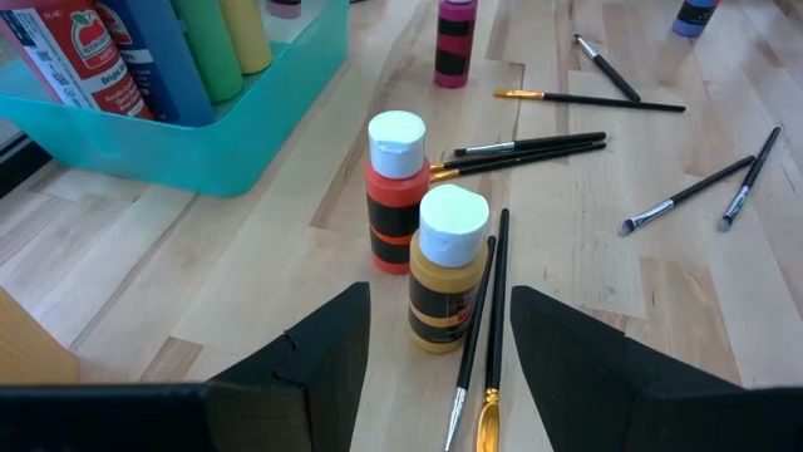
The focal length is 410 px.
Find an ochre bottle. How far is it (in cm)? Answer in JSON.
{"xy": [447, 250], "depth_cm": 16.3}
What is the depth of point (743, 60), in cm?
41.9
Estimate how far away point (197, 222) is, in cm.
27.9
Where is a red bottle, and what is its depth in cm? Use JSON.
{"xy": [59, 35], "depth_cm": 24.1}
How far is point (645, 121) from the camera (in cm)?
35.6
